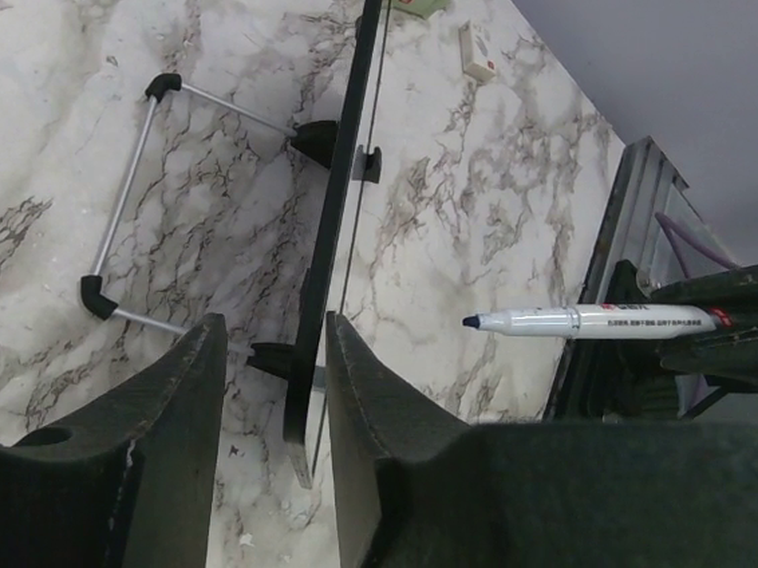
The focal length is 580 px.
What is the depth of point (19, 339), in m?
0.281
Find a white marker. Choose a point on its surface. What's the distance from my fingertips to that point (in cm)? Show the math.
Where the fingertips would meet: at (274, 327), depth ≈ 14.9 cm
White marker: at (587, 320), depth ≈ 16.3 cm
Ahead = object depth − fingertip depth = 16.3 − 14.9 = 1.4 cm
Right of the fingertips ≈ 8.8 cm
Down from the fingertips ≈ 0.0 cm
Straight-line distance = √(ahead² + right² + down²) = √(1.4² + 8.8² + 0.0²) = 8.9 cm
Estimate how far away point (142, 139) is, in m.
0.341
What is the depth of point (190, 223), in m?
0.351
